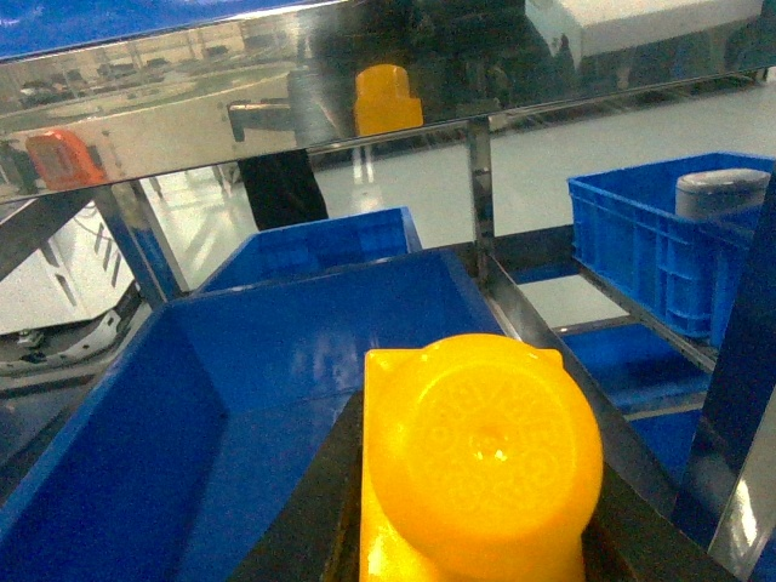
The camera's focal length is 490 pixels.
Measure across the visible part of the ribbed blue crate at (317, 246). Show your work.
Real size ≈ 33.0 cm
Opposite edges: (224, 263), (415, 229)
Size in pixels = √((415 − 224)² + (263 − 229)²) = 194 px
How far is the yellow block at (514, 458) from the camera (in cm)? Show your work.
Real size ≈ 3.0 cm
Opposite edges: (364, 458), (602, 458)
Size in pixels = 602 − 364 = 238 px
Distance from the camera = focal length × real size ÷ size in pixels = 490 × 3.0 ÷ 238 = 6.2 cm
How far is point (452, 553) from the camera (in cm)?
6.1
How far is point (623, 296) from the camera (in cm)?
81.0
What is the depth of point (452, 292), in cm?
50.8
